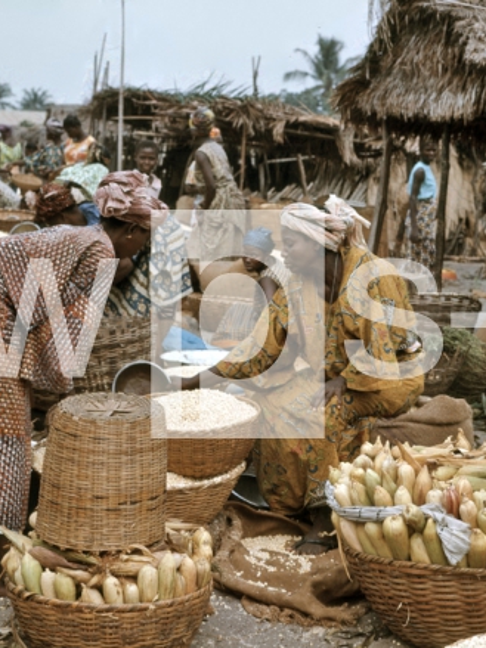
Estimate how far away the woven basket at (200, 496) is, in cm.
355.9
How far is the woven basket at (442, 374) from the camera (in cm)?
560.9
